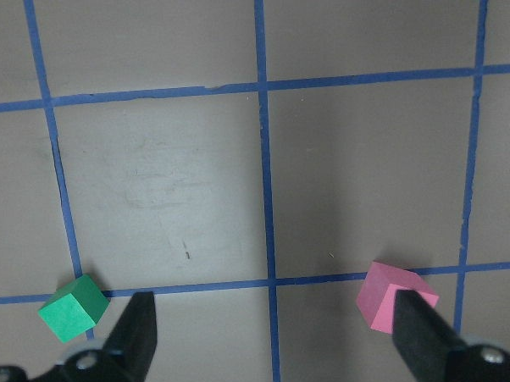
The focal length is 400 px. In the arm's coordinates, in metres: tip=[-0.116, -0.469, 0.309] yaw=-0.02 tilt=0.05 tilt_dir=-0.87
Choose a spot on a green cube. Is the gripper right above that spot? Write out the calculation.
Green cube: at (74, 307)
Spot straight below the gripper: (253, 172)
Gap right in the picture ~ -0.206 m
Gap up in the picture ~ -0.140 m
Picture right, in the arm's axes = (cos(yaw), sin(yaw)) = (cos(-0.02), sin(-0.02)) = (1.000, -0.020)
Picture up, in the arm's axes = (-sin(yaw), cos(yaw)) = (0.020, 1.000)
Move = gap right * picture right + gap up * picture up = -0.206 * (1.000, -0.020) + (-0.140) * (0.020, 1.000) = (-0.209, -0.136) m
New position = tip + move = (-0.116, -0.469) + (-0.209, -0.136) = (-0.325, -0.605) m
Distance to move = sqrt((-0.209)**2 + (-0.136)**2) = 0.249 m
Lined up (within 0.02 m)? 0.249 >= 0.02, so no
